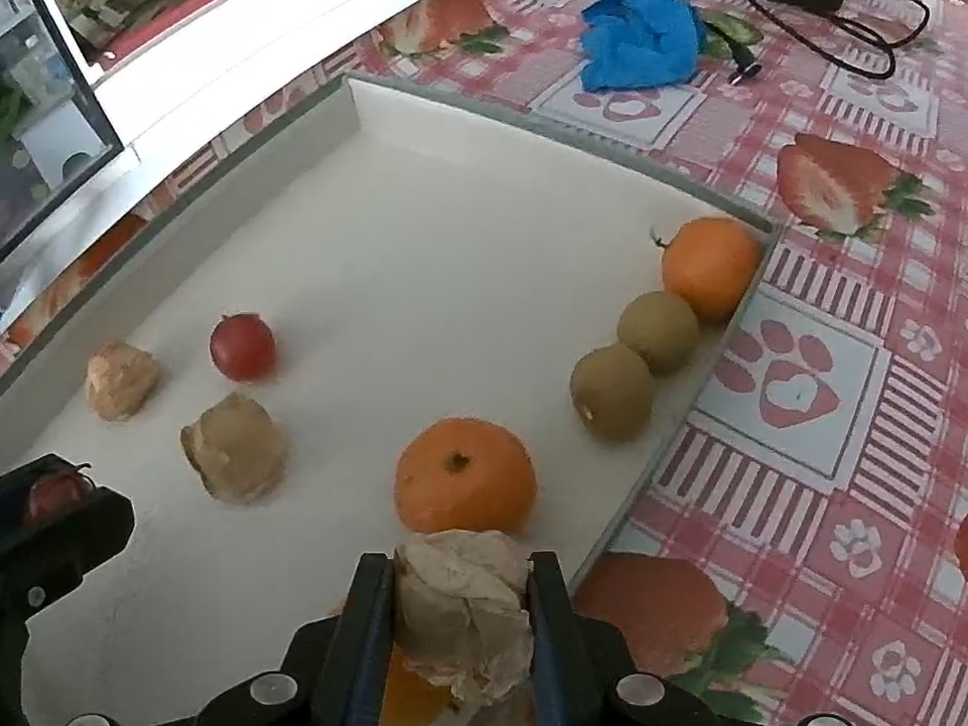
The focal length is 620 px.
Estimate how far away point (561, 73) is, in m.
0.30
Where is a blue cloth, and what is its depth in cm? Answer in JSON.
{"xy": [640, 38], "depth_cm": 30.2}
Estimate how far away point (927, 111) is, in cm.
26.3
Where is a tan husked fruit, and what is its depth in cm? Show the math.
Location: (611, 384)
Opposite edges: (596, 351), (631, 438)
Size in pixels = sqrt((631 - 596)**2 + (438 - 351)**2) = 94 px
Physical size ~ 2.7 cm
Distance from the camera = focal length * physical size / size in pixels = 620 * 2.7 / 94 = 17.8 cm
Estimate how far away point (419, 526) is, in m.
0.16
